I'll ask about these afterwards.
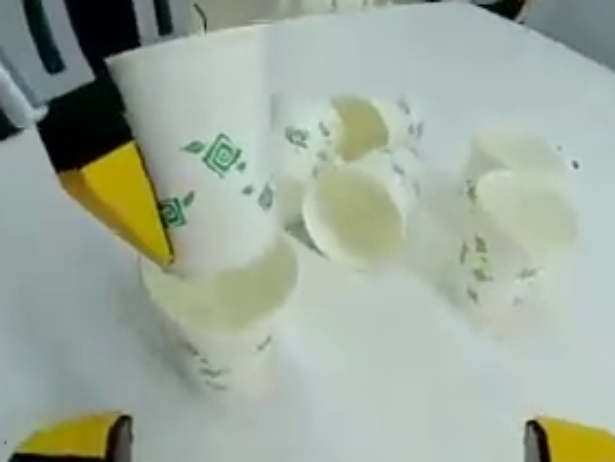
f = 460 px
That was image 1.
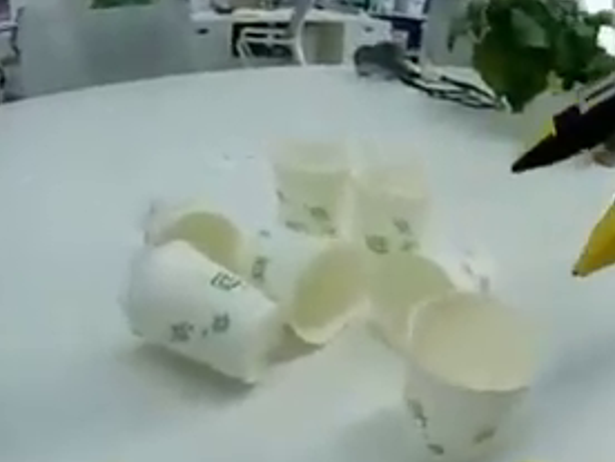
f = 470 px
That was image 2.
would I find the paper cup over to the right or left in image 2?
left
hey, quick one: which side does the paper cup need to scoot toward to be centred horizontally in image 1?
right
